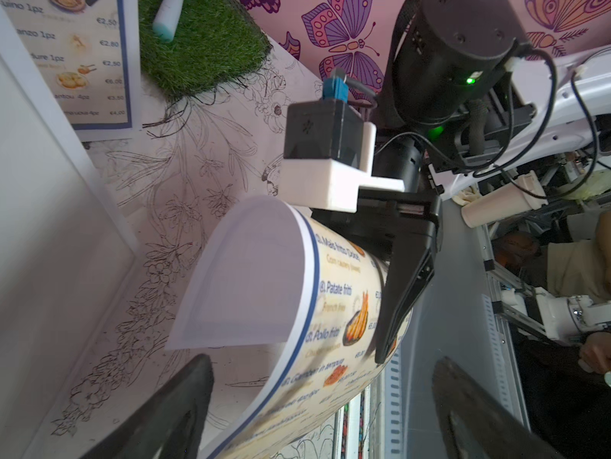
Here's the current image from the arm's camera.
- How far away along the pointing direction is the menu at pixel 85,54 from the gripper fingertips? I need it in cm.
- 20.4 centimetres
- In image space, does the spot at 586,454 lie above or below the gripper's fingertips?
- below
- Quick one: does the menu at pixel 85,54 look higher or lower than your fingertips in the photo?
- higher
